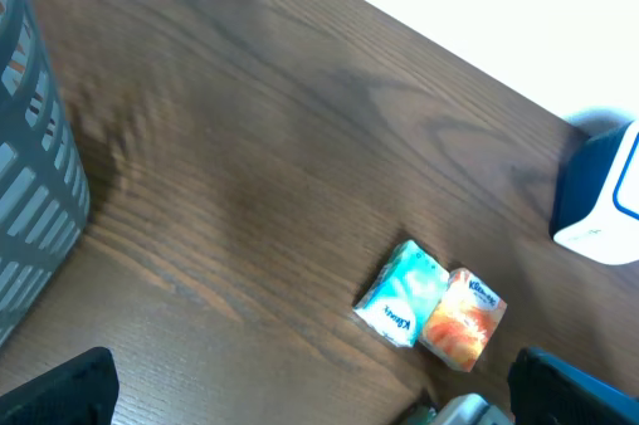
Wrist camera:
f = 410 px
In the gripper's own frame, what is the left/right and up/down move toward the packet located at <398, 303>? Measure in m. Right 0.071 m, down 0.127 m.
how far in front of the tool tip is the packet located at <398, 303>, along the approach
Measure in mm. About 198 mm.
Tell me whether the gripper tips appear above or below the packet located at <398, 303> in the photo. Below.
